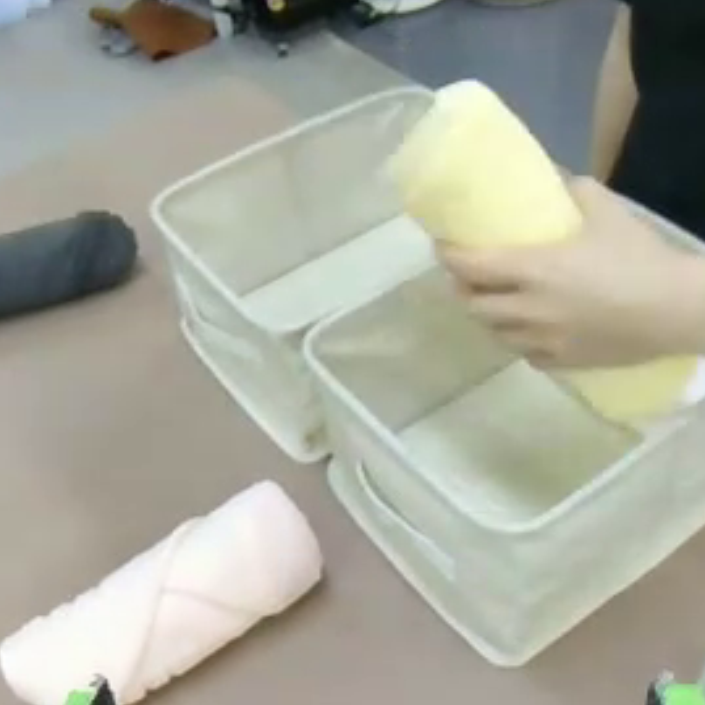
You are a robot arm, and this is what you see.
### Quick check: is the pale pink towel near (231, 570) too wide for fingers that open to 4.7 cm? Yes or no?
yes

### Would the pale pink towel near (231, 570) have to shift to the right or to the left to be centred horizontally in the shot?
right

